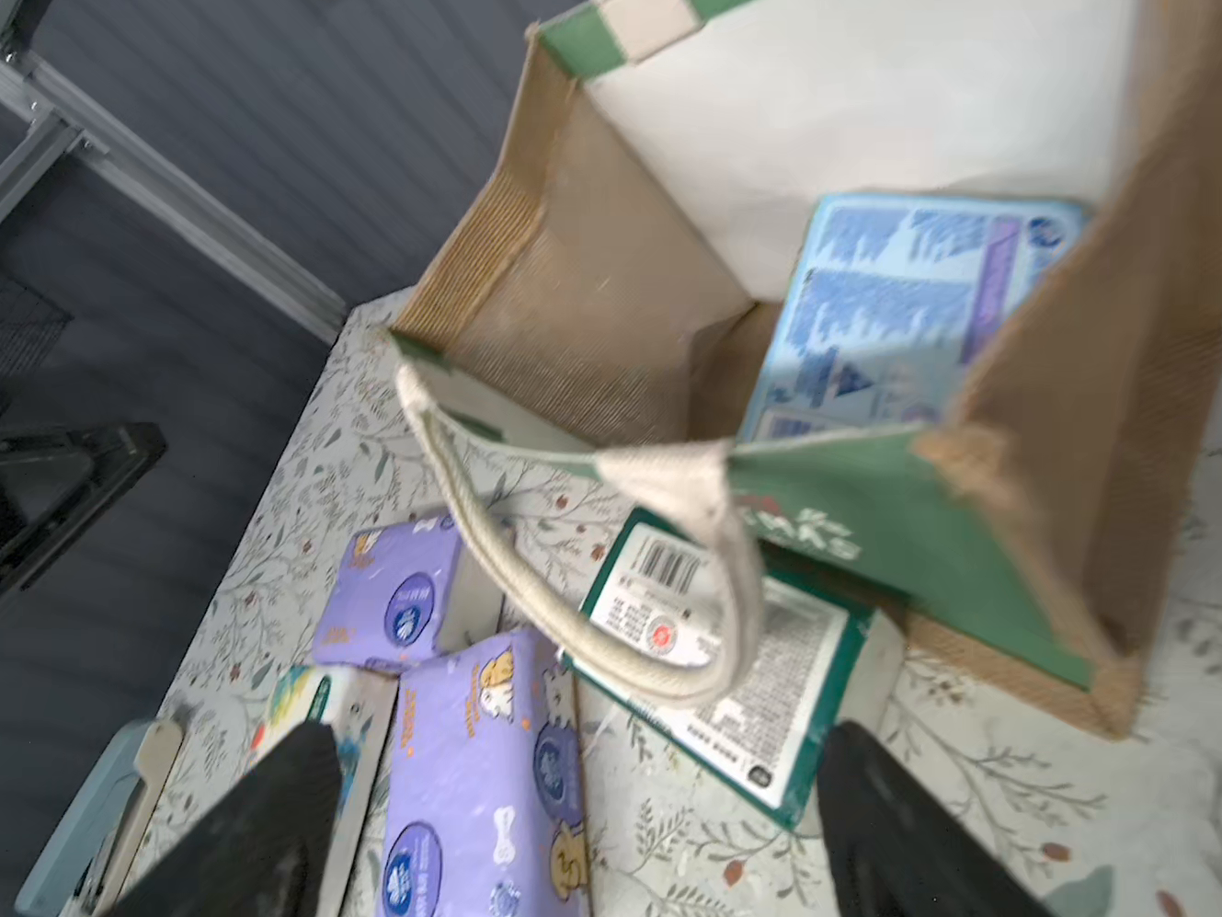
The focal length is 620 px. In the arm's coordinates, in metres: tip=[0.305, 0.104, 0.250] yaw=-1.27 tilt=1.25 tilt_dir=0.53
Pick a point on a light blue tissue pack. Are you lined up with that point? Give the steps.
Light blue tissue pack: at (914, 274)
Where the gripper would land, going straight down: (926, 899)
Gap right in the image ≈ 0.078 m
Gap up in the image ≈ 0.171 m
Image right, in the arm's axes = (cos(yaw), sin(yaw)) = (cos(-1.27), sin(-1.27)) = (0.296, -0.955)
Image up, in the arm's axes = (-sin(yaw), cos(yaw)) = (0.955, 0.296)
Move = gap right · image right + gap up · image up = 0.078 · (0.296, -0.955) + 0.171 · (0.955, 0.296) = (0.186, -0.024) m
New position = tip + move = (0.305, 0.104) + (0.186, -0.024) = (0.491, 0.080) m
Distance to move = √(0.186² + (-0.024)²) = 0.188 m
Lined up (within 0.02 m)? 0.188 ≥ 0.02, so no
